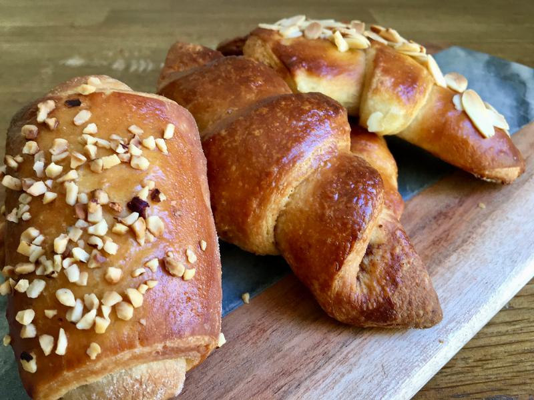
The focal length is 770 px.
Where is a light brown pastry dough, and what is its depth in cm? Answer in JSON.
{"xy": [302, 189], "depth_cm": 26.6}
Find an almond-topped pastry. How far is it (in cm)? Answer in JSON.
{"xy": [388, 90], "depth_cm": 30.4}
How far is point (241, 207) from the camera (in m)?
0.265
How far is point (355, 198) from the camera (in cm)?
26.0
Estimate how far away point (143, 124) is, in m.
0.249
